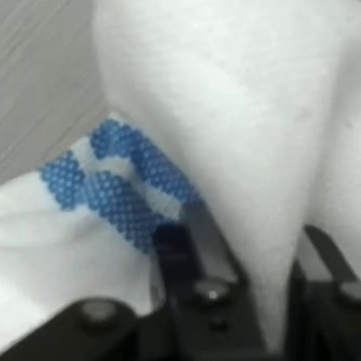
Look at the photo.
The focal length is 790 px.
Out of pixel (75, 58) and pixel (177, 64), closest to the camera is pixel (177, 64).
Between pixel (62, 340) and the cloth seen at (217, 19), the lens is nearest to pixel (62, 340).
The straight-line distance between pixel (195, 74) and the cloth seen at (217, 19) is 1.1 cm.
